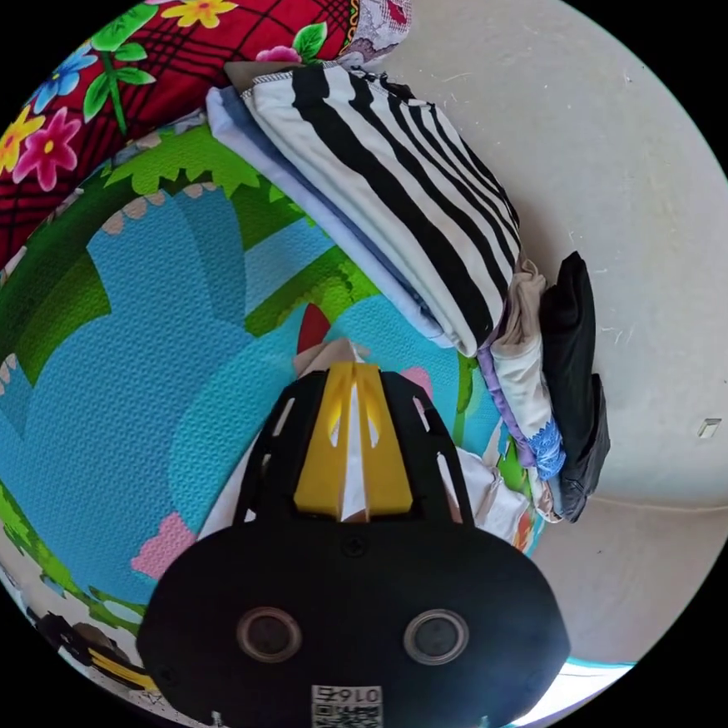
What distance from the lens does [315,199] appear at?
18.8 cm

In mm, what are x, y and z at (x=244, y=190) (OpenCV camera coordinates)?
(-114, -169, 172)

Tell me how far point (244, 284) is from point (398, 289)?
153 mm

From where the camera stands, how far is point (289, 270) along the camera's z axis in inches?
7.88

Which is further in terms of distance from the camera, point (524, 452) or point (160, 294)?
point (524, 452)

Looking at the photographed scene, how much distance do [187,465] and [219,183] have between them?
257 millimetres

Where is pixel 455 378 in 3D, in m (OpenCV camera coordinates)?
(0.132, 0.021, 0.322)

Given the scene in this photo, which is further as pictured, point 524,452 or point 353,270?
point 524,452

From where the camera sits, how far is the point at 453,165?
0.829 feet

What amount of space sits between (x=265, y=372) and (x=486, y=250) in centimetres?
25.9

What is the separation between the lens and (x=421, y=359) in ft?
0.934

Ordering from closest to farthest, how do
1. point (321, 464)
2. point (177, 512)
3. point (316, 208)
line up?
point (321, 464) → point (177, 512) → point (316, 208)

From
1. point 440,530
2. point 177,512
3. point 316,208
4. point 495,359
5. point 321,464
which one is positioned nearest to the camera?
point 440,530

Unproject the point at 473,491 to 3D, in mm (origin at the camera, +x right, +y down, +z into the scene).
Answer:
(191, 217, 342)

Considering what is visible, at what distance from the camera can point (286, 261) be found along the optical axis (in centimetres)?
19.8

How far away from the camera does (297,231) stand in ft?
0.667

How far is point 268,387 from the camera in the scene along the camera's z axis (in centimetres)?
18.8

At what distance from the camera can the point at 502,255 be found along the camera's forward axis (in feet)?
0.810

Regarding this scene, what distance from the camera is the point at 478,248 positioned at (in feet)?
0.706

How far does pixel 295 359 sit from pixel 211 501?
14.8 centimetres

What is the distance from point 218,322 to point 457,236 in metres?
0.231

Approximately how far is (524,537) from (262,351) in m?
0.934

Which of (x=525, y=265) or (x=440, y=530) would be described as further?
(x=525, y=265)
